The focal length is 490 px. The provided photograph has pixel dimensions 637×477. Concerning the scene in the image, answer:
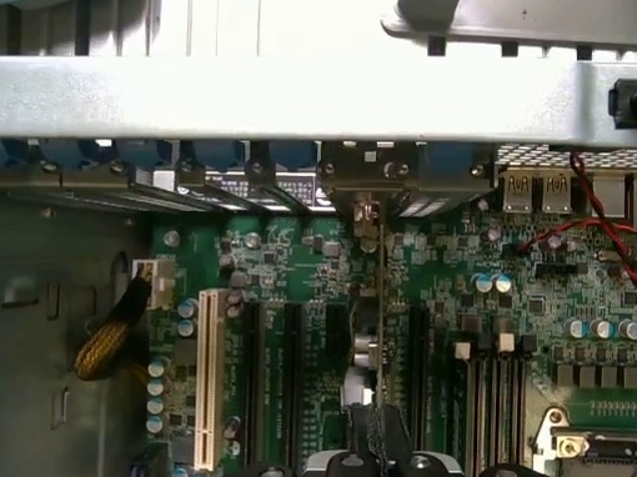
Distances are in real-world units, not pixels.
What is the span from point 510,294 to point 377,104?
17.4cm

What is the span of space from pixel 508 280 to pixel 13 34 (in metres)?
0.30

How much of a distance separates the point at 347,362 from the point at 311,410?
1.19 inches

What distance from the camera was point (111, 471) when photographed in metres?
0.23

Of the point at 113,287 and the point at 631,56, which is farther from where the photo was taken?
the point at 631,56

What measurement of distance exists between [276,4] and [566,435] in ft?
0.88

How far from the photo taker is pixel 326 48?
0.878 feet

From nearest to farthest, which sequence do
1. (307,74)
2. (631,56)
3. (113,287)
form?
(307,74)
(113,287)
(631,56)

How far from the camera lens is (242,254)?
0.25 m

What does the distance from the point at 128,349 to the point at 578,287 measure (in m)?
0.22

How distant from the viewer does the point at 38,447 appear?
0.598 feet

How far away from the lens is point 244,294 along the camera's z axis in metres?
0.25

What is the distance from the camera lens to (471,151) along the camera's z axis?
0.12 m

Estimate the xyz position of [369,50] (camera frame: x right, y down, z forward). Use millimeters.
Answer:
(28, -103, 266)

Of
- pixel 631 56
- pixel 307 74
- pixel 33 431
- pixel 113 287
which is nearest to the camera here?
pixel 307 74

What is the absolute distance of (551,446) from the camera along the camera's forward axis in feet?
0.77

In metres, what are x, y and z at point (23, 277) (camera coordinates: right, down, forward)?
(-0.102, 0.014, 0.172)

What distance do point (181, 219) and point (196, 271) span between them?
0.03m

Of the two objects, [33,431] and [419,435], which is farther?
[419,435]

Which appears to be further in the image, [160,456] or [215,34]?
[215,34]

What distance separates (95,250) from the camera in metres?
0.22

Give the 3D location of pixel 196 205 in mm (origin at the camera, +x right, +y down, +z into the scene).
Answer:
(-53, -15, 217)

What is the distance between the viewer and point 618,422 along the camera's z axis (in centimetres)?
23.3
